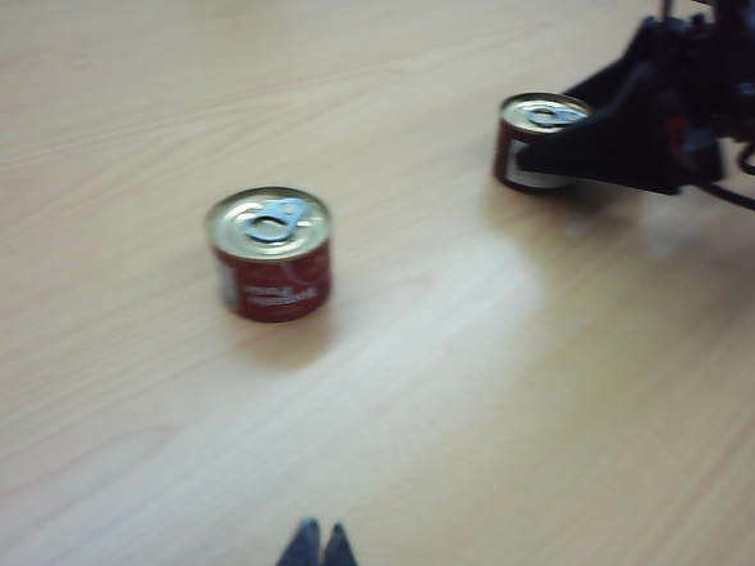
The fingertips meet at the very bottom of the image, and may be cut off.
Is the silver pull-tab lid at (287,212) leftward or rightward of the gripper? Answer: left
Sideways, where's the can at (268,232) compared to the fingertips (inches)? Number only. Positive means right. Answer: -1.6
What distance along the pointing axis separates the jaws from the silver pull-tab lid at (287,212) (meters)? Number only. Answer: 0.182
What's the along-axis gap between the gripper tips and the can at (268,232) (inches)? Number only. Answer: 6.6
